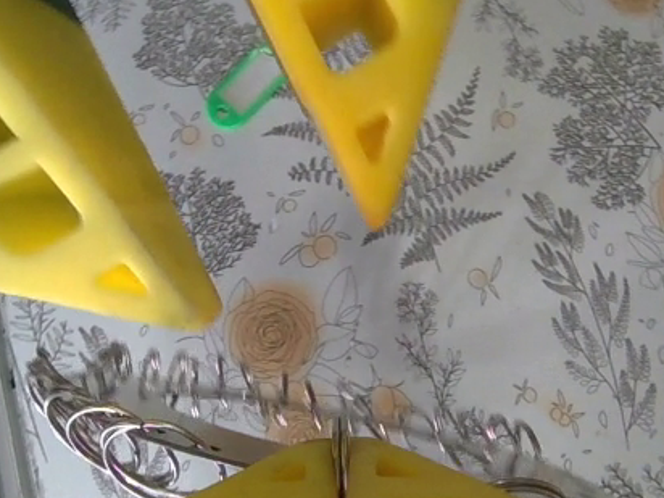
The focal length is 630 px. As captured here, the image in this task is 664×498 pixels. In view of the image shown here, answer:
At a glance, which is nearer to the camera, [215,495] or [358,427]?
[215,495]

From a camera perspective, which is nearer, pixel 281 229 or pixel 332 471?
pixel 332 471

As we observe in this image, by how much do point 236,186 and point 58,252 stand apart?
0.21 m

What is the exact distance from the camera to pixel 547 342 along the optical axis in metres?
0.26

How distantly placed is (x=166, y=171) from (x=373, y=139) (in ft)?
0.72

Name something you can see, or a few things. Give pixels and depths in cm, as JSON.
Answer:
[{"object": "green key", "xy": [242, 92], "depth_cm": 28.9}]

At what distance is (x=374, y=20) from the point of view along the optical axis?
0.08m

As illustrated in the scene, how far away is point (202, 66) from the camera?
294 mm

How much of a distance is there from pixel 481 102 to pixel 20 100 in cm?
24.2

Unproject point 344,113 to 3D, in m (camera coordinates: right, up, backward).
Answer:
(0.002, 0.017, -0.078)

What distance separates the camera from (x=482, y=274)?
0.886ft

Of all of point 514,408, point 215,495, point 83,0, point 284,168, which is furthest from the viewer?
point 83,0

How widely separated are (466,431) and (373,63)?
21.3 cm

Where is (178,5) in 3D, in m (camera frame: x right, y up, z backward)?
(-0.075, 0.118, -0.301)

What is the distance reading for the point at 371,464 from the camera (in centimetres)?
8.2

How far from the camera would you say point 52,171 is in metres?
0.07

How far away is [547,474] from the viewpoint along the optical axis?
0.835ft

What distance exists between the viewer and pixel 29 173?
0.07 meters
